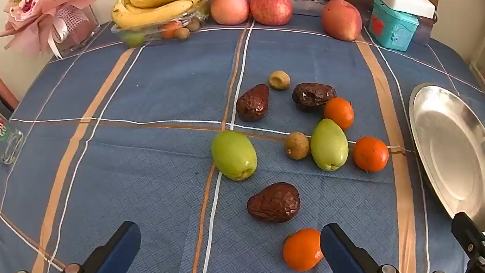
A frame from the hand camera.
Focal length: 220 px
(1) Counting pixel columns from the left edge, does the teal box at (x=392, y=28) come before the middle column?
Solution: no
(2) After a pan to centre the teal box at (x=392, y=28) that goes twice as far as needed, on which side of centre does the teal box at (x=392, y=28) end up, right or left?
Solution: left
